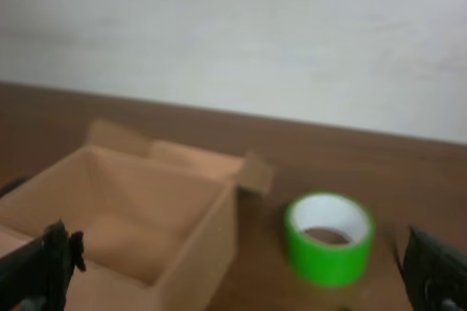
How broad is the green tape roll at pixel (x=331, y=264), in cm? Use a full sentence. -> The green tape roll at pixel (x=331, y=264) is roughly 8.3 cm across.
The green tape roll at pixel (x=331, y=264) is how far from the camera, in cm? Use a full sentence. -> The green tape roll at pixel (x=331, y=264) appears at a camera distance of 32.8 cm.
